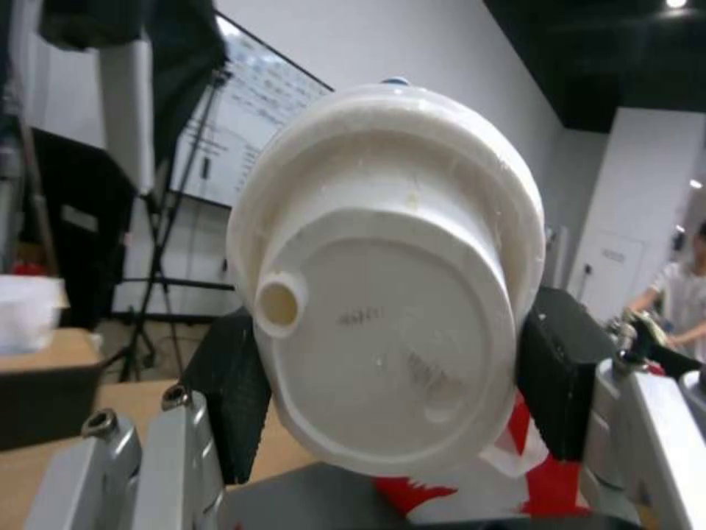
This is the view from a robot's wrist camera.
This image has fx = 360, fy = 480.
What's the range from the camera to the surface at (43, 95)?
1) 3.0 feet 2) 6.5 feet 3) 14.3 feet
2) 6.5 feet
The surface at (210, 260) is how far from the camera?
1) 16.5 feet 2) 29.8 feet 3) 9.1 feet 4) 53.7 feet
3) 9.1 feet
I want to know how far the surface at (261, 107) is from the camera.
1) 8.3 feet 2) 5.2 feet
1) 8.3 feet
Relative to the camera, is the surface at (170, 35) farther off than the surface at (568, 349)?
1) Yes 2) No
1) Yes
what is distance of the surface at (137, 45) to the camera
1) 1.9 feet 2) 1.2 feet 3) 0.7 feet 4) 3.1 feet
4) 3.1 feet
